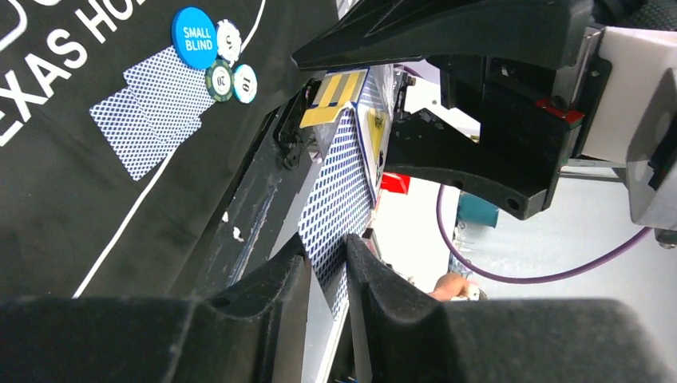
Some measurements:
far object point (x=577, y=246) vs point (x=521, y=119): Point (x=577, y=246)
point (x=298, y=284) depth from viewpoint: 9.7 cm
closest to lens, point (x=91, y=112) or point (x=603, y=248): Point (x=91, y=112)
